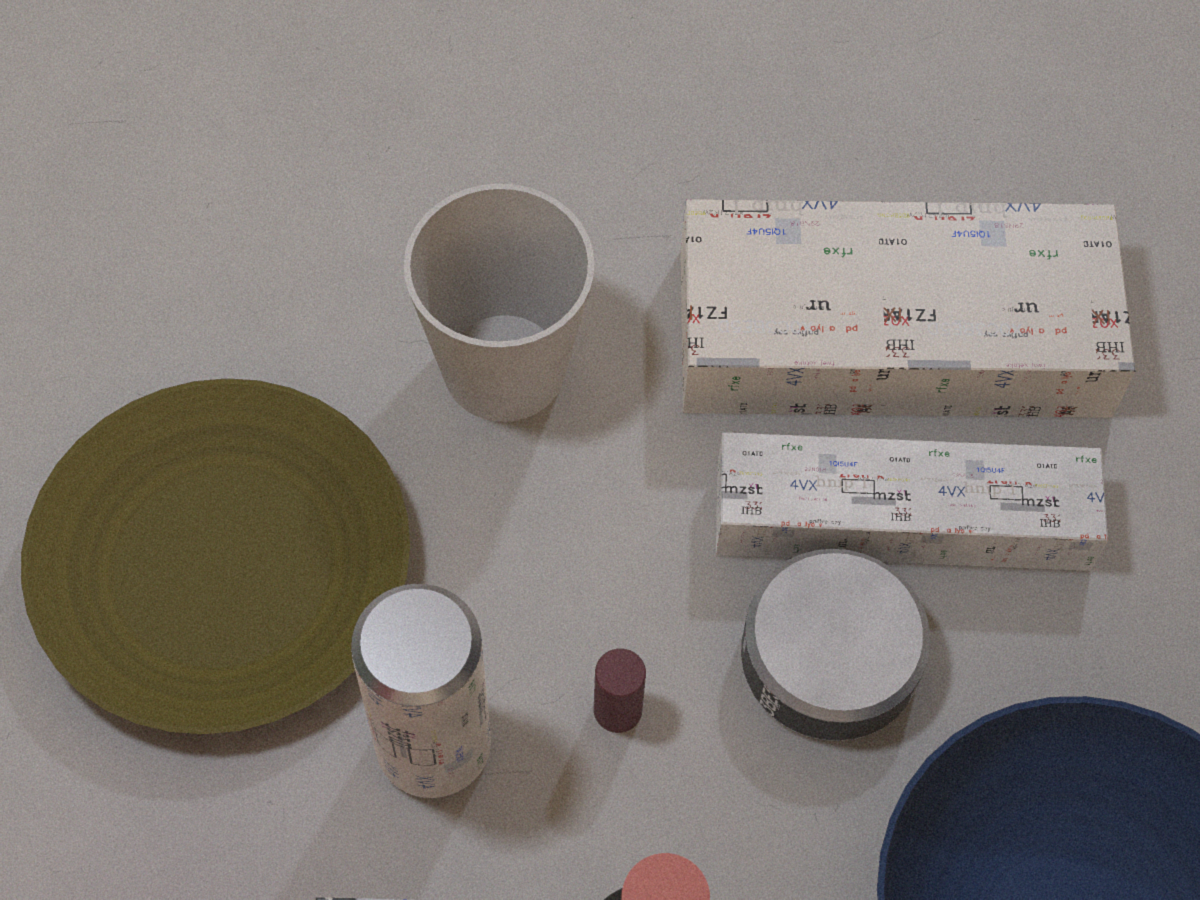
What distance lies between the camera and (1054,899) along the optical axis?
96.0cm

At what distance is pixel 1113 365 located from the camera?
1.029 meters

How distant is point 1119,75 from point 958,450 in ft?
0.896

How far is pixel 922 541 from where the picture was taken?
1011 millimetres

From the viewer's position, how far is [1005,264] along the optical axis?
1053 mm

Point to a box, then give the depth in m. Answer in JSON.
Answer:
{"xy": [903, 309], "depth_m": 1.040}

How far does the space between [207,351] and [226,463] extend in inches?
2.64

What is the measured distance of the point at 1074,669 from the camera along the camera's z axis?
101.3cm

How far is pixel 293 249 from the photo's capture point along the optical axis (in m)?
1.108

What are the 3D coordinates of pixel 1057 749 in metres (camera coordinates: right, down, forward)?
(0.206, 0.135, 0.966)

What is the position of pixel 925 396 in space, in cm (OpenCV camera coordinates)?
(15.9, -2.6, 105.2)

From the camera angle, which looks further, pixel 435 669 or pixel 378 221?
pixel 378 221

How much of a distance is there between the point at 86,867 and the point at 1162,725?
48.3cm

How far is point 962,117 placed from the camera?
115.1cm

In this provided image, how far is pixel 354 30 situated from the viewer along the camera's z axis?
1.170 metres

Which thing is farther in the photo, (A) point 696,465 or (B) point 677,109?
(B) point 677,109

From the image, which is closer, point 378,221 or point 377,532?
point 377,532
